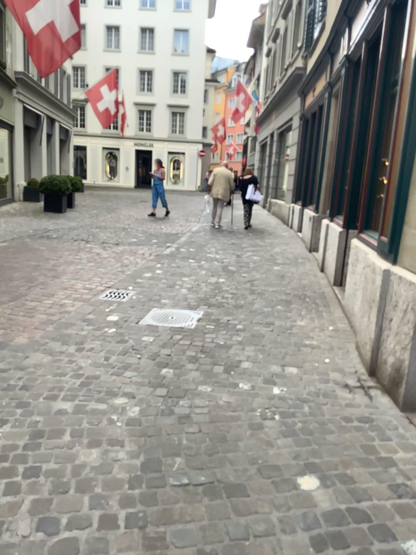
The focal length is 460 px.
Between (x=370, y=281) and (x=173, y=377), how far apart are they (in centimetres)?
154

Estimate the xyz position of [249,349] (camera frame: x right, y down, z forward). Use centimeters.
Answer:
(33, 62, 362)

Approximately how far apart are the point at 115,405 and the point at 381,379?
5.76 feet

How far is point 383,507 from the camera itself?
190 cm

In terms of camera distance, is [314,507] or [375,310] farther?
[375,310]

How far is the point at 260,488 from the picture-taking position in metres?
2.01

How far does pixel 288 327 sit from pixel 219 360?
1.01m

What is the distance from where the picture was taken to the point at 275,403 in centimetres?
277

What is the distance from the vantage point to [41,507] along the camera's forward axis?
6.07 ft

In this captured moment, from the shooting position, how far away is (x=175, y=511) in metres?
1.86

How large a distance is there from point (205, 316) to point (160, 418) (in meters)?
1.90

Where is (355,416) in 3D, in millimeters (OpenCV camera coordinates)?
(861, 841, 2646)

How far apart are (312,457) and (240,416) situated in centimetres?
50

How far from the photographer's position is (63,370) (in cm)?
308

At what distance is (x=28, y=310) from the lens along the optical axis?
426 centimetres

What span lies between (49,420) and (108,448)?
44cm

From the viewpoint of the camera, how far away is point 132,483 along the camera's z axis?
2.01m

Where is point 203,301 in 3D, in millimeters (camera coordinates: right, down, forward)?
(-37, 320, 4867)

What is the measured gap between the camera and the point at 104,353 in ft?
11.1
